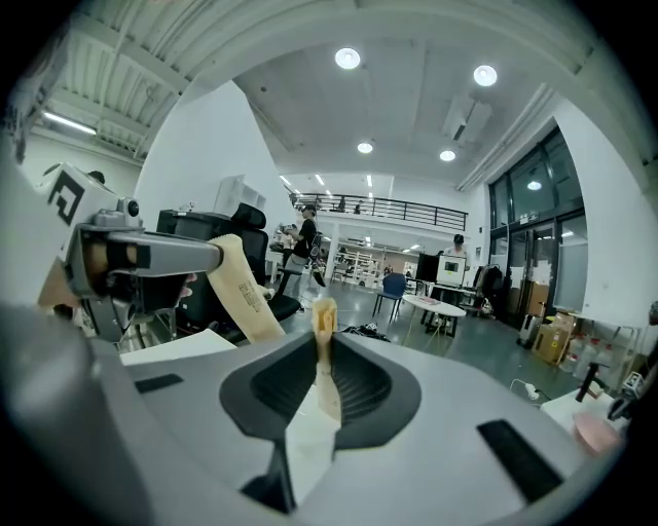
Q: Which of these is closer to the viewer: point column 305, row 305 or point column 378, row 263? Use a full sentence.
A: Out of point column 305, row 305 and point column 378, row 263, closest to the camera is point column 305, row 305.
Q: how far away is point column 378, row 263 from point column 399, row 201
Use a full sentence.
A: Point column 399, row 201 and point column 378, row 263 are 2.64 metres apart.
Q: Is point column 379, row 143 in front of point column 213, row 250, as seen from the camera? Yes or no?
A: No.
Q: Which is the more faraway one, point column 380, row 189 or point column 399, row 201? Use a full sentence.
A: Of point column 380, row 189 and point column 399, row 201, the more remote from the camera is point column 380, row 189.
